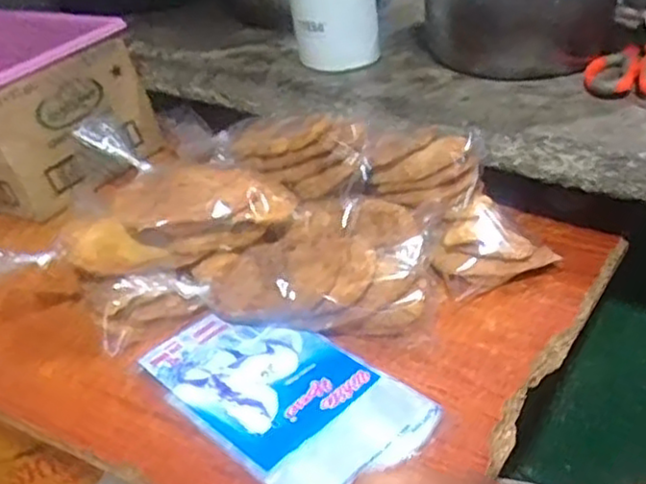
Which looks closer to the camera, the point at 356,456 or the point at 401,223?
the point at 356,456

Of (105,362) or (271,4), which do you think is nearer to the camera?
(105,362)

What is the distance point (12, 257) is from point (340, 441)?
0.868 feet

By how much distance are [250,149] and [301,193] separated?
2.42 inches

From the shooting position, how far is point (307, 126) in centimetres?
54.7

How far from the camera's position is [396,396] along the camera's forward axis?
431 millimetres

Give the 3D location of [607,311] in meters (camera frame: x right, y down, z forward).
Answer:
(0.291, 0.070, 0.670)

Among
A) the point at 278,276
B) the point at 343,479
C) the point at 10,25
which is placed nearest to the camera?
the point at 343,479

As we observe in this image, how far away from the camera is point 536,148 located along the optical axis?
0.518 m

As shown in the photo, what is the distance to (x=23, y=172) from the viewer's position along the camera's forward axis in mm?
692

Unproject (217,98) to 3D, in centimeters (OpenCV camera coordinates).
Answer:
(-8.9, -13.0, 73.0)

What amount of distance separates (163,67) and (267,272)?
0.334 metres

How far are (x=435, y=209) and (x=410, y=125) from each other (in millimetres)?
99

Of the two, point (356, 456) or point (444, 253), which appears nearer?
point (356, 456)

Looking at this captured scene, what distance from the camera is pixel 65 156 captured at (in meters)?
0.713

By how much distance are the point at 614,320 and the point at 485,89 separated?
27.6 centimetres

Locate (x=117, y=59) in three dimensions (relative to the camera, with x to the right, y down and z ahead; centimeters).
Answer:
(-17.9, -16.3, 74.8)

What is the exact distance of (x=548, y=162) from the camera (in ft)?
1.698

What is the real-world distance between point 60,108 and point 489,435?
49.0 cm

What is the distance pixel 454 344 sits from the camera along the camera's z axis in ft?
1.565

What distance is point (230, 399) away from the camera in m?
0.457

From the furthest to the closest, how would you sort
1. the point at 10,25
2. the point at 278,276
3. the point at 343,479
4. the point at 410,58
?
1. the point at 10,25
2. the point at 410,58
3. the point at 278,276
4. the point at 343,479

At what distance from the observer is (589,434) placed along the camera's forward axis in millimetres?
814
